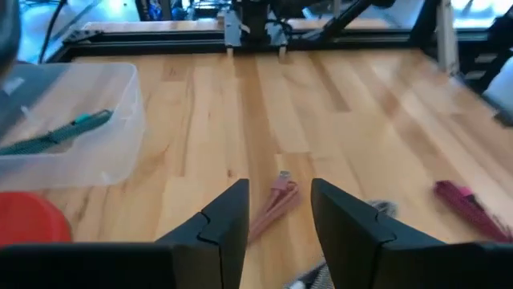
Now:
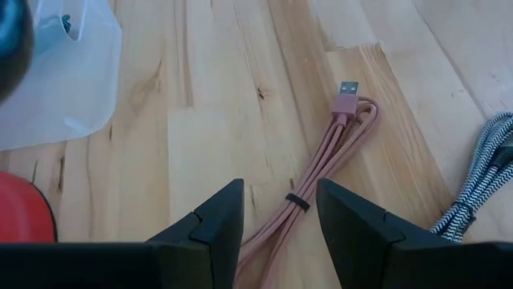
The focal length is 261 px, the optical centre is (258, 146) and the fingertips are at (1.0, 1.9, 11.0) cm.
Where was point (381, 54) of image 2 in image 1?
[310, 159]
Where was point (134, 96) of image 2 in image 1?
[145, 165]
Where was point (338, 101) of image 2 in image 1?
[276, 181]
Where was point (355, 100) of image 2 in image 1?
[286, 182]
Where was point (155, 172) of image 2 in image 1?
[150, 215]
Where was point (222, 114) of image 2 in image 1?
[202, 183]
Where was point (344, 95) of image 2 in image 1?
[280, 178]
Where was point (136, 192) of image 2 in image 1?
[134, 227]
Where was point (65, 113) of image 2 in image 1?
[97, 169]
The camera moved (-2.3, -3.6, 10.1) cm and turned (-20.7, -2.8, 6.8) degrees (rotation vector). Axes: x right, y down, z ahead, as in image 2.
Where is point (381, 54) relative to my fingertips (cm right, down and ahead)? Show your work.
In image 1: (310, 159)
Lens distortion: small
With the camera's turn undone = (310, 159) rotated by (20.7, 2.8, -6.8) degrees = (322, 54)
Shift in x = 322 − 381 = -59 px
Pixels from centre = 322 − 258 = 64 px
Depth = (focal length × move right − pixels from centre × move ahead) ÷ shift = (261 × (-2.3) − 64 × 10.1) ÷ (-59) = (-600.3 − 646.4) ÷ (-59) = -1246.7 ÷ (-59) = 21.1 cm
Right of the camera ≈ 10.1 cm
Down from the camera ≈ -7.6 cm
Offset = (right, down, depth) − fingertips = (10.1, -7.6, 21.1) − (1.0, 1.9, 11.0) = (9.1, -9.5, 10.1) cm
Would closing now pinch that exact spot? no
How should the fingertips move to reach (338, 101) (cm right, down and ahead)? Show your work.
In image 1: (276, 181)
Lens distortion: small
With the camera's turn undone = (276, 181) rotated by (20.7, 2.8, -6.8) degrees = (288, 82)
Shift in x = 288 − 338 = -50 px
Pixels from centre = 288 − 258 = 30 px
Depth = (focal length × move right − pixels from centre × move ahead) ÷ shift = (261 × (-2.3) − 30 × 10.1) ÷ (-50) = (-600.3 − 303) ÷ (-50) = -903.3 ÷ (-50) = 18.1 cm
Right of the camera = (x − centre x) × depth ÷ focal length = (338 − 258) × 18.1 ÷ 261 = 5.5 cm
Down from the camera = (y − centre y) × depth ÷ focal length = (101 − 146) × 18.1 ÷ 261 = -3.1 cm
Offset = (right, down, depth) − fingertips = (5.5, -3.1, 18.1) − (1.0, 1.9, 11.0) = (4.5, -5.0, 7.1) cm
Would closing now pinch that exact spot? no
